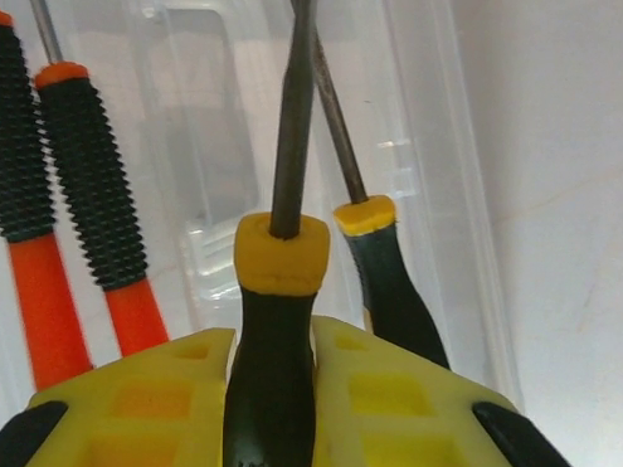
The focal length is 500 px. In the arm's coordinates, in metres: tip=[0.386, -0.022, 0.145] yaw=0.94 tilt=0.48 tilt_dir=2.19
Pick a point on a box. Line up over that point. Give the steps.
Box: at (199, 20)
Spot straight below the gripper: (267, 348)
Error right in the image: about -0.010 m
Error up in the image: about 0.097 m
Image right, in the arm's axes = (cos(yaw), sin(yaw)) = (cos(0.94), sin(0.94)) = (0.590, 0.808)
Image up, in the arm's axes = (-sin(yaw), cos(yaw)) = (-0.808, 0.590)
Move = error right * image right + error up * image up = -0.010 * (0.590, 0.808) + 0.097 * (-0.808, 0.590) = (-0.084, 0.049) m
Goal = tip + move = (0.386, -0.022) + (-0.084, 0.049) = (0.302, 0.027) m
Distance to move = sqrt((-0.084)^2 + 0.049^2) = 0.097 m
Lined up before moving (within 0.02 m)? 0.097 >= 0.02, so no
